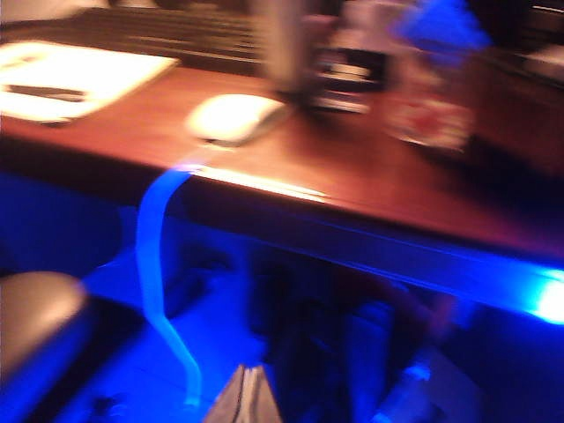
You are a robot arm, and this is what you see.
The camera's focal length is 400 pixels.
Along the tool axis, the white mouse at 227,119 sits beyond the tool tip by 36.7 cm.
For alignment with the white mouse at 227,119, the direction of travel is left.
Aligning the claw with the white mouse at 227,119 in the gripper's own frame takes 6.2 cm left and 4.4 cm down.
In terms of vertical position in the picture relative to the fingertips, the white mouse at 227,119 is further up.
